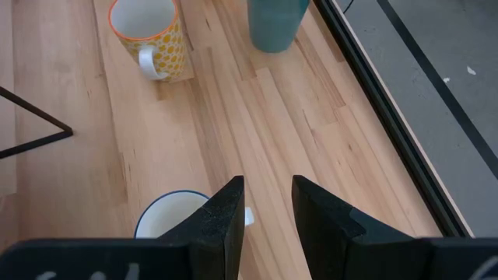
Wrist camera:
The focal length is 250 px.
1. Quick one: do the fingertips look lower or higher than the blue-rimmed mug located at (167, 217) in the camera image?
higher
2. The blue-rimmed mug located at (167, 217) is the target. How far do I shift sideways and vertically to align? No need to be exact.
left: 0.08 meters, then down: 0.09 meters
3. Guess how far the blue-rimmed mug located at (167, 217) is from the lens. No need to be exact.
0.23 meters
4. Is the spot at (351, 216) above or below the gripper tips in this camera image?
below
